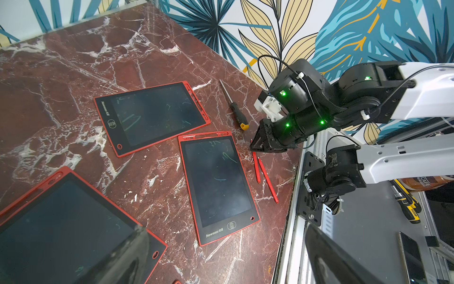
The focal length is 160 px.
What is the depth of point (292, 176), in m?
0.457
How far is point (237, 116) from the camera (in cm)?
45.7
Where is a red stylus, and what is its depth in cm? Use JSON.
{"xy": [268, 181], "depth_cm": 41.5}
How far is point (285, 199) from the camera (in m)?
0.413
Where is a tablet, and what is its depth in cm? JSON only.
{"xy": [147, 115], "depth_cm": 37.2}
